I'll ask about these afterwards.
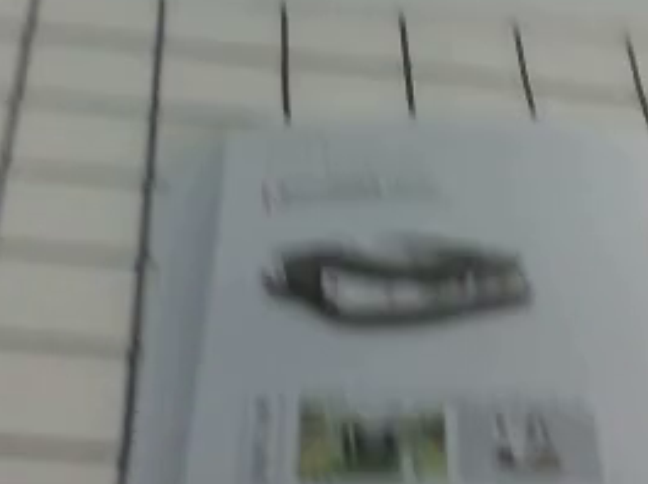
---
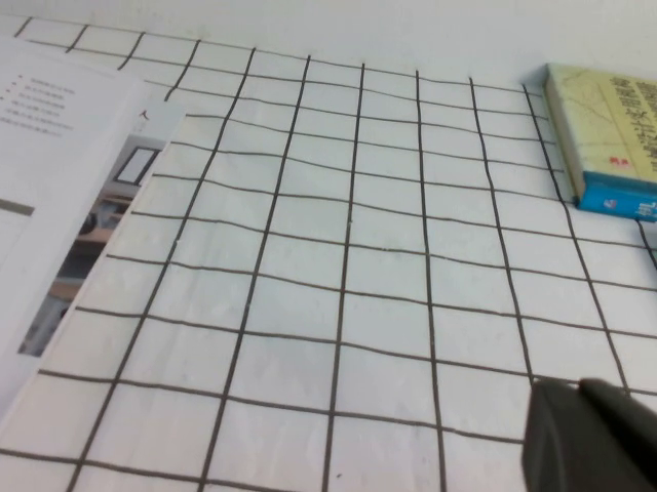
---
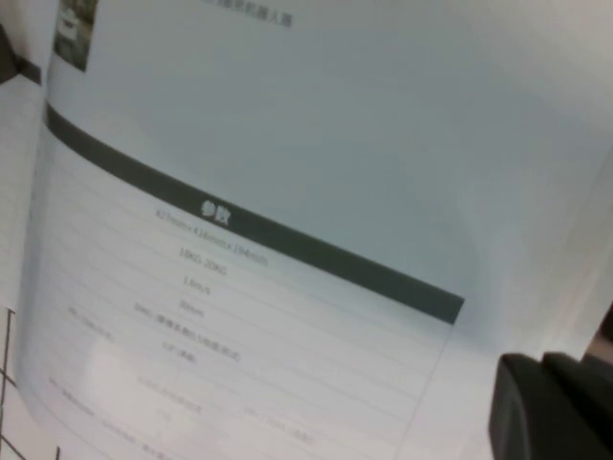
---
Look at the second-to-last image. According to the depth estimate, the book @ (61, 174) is 37 cm from the camera.
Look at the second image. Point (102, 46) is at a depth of 52 cm.
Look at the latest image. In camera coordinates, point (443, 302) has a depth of 14 cm.
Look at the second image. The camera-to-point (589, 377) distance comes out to 32 cm.
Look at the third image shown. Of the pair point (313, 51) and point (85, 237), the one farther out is point (85, 237).
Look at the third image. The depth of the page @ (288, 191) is 15 cm.
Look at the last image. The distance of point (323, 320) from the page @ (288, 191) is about 4 cm.
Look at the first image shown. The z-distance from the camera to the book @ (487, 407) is 48 cm.
